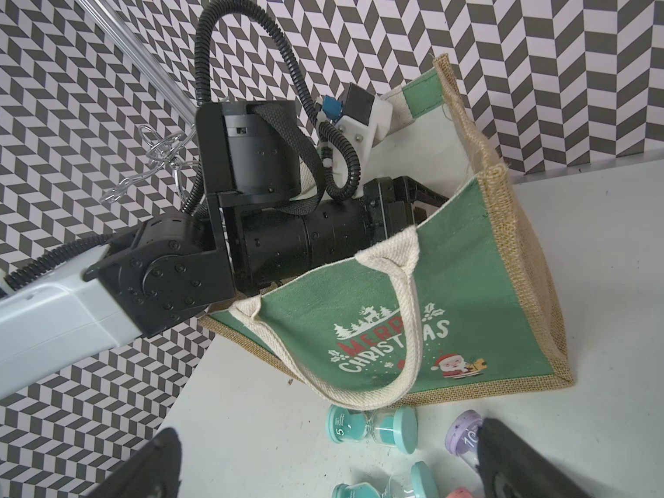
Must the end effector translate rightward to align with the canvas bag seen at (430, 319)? Yes
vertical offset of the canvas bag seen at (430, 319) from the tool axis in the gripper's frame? It's 0.051 meters down in the gripper's frame.
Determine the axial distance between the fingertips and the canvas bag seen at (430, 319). Close to 0.140 meters.
